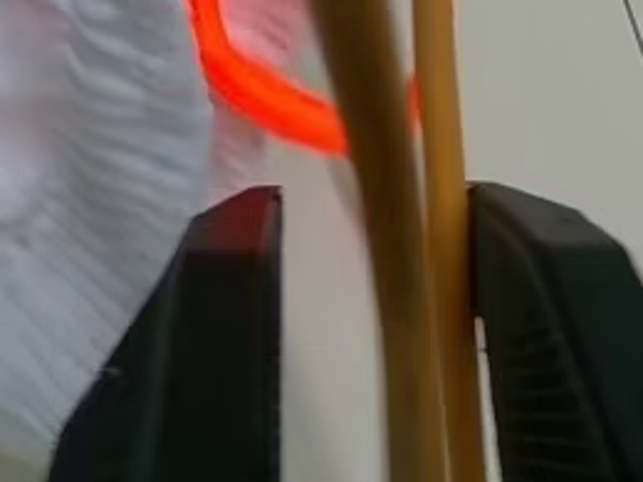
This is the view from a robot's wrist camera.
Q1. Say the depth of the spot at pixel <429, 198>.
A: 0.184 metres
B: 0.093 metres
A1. B

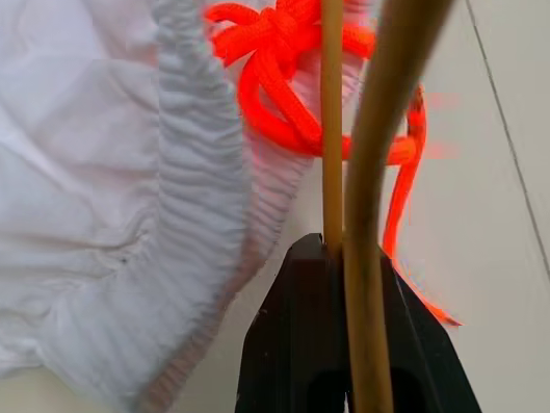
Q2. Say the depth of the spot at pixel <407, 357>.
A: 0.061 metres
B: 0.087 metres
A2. A

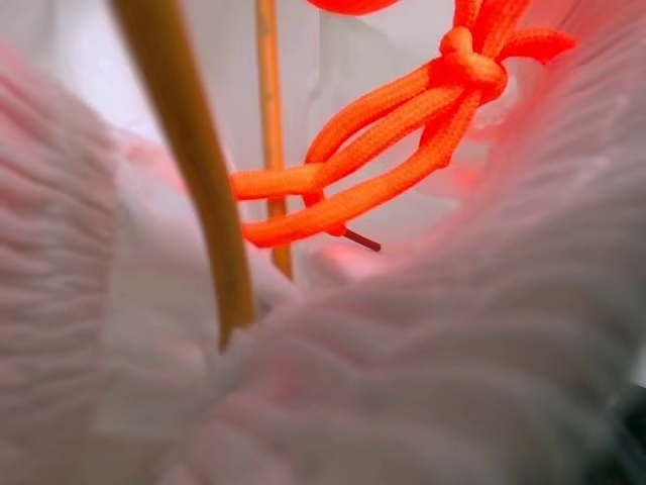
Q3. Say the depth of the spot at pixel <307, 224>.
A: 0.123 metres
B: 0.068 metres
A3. A

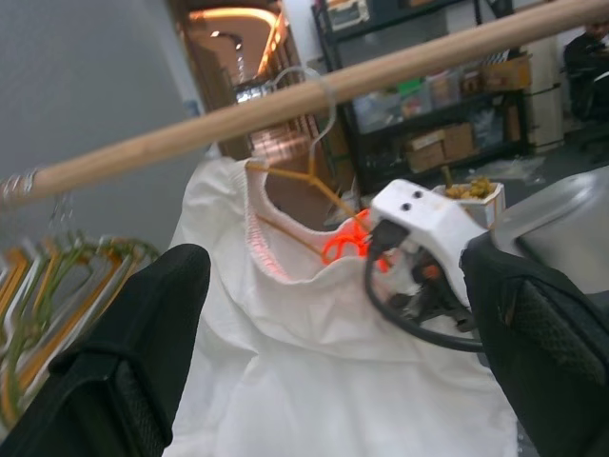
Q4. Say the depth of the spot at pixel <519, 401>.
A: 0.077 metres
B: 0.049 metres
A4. A

